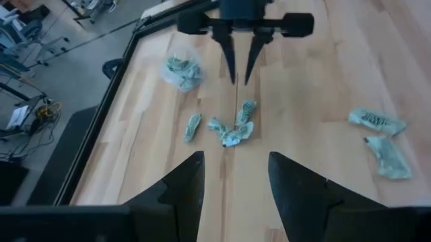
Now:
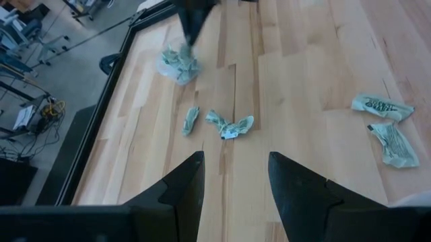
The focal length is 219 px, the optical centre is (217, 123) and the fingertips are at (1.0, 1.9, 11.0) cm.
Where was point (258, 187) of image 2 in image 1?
[258, 193]
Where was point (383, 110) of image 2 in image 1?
[378, 124]
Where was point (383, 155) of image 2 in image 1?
[378, 167]
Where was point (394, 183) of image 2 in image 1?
[388, 193]
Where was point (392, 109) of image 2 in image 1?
[387, 123]
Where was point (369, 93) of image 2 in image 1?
[365, 108]
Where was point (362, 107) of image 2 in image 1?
[358, 120]
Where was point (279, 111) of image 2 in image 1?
[279, 121]
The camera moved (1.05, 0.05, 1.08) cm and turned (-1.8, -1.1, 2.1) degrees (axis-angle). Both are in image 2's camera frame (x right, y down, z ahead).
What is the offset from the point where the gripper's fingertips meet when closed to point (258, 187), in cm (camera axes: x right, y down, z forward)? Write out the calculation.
Same point in image 1: (258, 193)
Lens distortion: small
Without the rotation = (258, 193) rotated by (1.8, 1.1, -2.1) degrees = (264, 184)
Disparity in x = 264 - 258 = 6 px, too small to triangulate
Depth ≈ 28.8 cm
Right of the camera ≈ 5.5 cm
Down from the camera ≈ 8.6 cm
Offset = (right, down, depth) - fingertips = (5.5, 8.6, 28.8) - (1.0, 1.9, 11.0) = (4.5, 6.7, 17.8) cm
Between the fingers? no
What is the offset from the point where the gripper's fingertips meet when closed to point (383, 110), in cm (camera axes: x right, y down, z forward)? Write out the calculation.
Same point in image 1: (378, 124)
Lens distortion: small
Without the rotation = (378, 124) rotated by (1.8, 1.1, -2.1) degrees = (384, 111)
Disparity in x = 384 - 383 = 1 px, too small to triangulate
Depth ≈ 25.8 cm
Right of the camera ≈ 19.8 cm
Down from the camera ≈ -1.5 cm
Offset = (right, down, depth) - fingertips = (19.8, -1.5, 25.8) - (1.0, 1.9, 11.0) = (18.8, -3.4, 14.8) cm
Between the fingers? no
